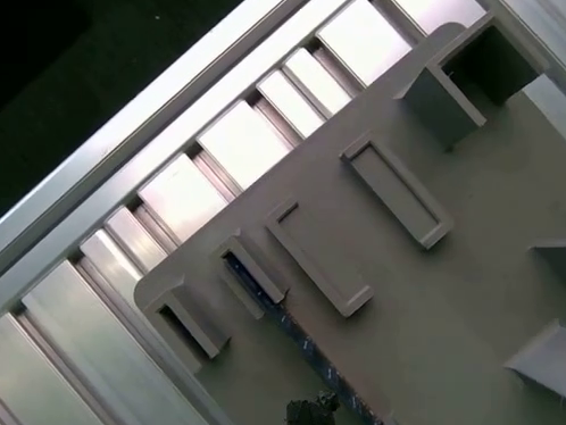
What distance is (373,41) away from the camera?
22.7cm

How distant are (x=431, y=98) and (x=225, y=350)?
0.481 ft

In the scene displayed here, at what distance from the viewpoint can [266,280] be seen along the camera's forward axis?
0.190 meters

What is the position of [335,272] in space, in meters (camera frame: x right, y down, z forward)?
(0.024, 0.027, 0.203)

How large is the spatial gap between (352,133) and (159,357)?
144 millimetres

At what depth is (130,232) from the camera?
22.3cm

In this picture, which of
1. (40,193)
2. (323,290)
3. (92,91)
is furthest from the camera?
(92,91)

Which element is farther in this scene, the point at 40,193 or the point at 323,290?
the point at 40,193

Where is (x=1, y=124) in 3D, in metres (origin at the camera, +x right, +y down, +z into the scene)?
(-0.681, -0.213, 1.087)

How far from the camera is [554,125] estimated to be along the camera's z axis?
0.716 feet

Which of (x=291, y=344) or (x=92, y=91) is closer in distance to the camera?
(x=291, y=344)

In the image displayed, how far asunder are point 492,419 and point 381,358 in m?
0.060

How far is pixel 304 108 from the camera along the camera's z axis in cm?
22.6

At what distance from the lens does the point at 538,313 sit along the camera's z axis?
208 mm

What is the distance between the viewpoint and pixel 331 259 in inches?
8.01

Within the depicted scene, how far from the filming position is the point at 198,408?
21.5 centimetres

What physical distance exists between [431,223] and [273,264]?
75 mm

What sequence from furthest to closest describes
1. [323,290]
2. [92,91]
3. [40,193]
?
[92,91], [40,193], [323,290]

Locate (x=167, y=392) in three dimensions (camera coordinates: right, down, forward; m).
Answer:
(-0.057, 0.088, 0.216)

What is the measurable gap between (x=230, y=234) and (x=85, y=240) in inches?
2.92

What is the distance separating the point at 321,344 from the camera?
21.0 cm

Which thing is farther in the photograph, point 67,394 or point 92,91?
point 92,91

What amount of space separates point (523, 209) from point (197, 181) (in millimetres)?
157
